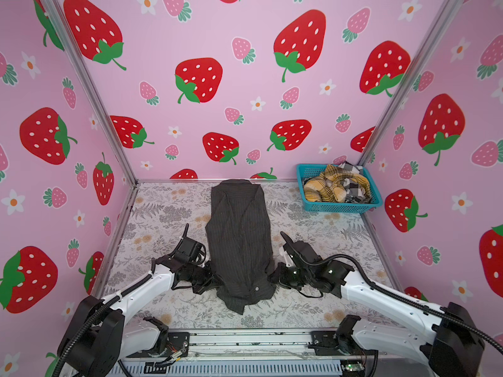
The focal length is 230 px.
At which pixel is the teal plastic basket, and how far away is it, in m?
(375, 201), 1.042 m
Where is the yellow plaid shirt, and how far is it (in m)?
(345, 181), 1.073 m
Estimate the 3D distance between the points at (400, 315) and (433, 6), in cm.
92.4
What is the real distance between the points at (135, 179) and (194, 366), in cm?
92.1
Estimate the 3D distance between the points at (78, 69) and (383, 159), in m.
1.265
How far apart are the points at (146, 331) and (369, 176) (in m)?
1.137
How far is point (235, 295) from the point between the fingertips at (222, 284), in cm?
7.6
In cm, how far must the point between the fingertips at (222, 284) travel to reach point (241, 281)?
8.9
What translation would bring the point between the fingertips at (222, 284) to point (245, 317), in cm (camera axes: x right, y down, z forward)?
7.9, 11.6, -0.4
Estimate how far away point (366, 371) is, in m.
0.715
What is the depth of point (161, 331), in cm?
65.2
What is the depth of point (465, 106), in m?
0.683
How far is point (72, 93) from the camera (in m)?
0.801
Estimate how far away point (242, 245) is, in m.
0.974
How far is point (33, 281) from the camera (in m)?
0.640
